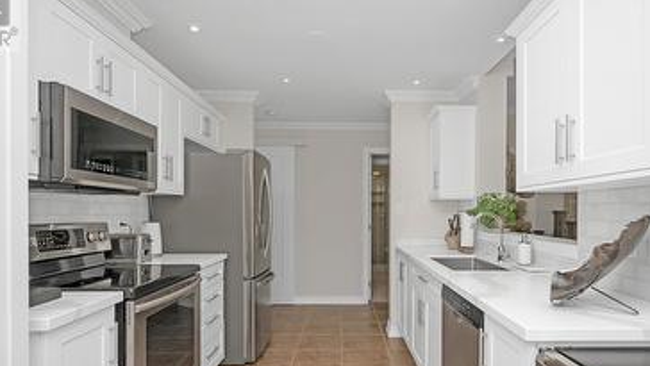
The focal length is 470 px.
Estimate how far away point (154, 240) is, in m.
3.533
